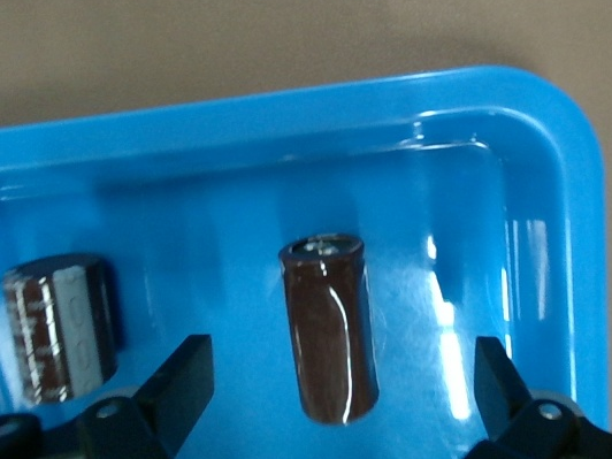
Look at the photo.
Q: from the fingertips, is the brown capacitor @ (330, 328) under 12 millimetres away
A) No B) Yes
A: A
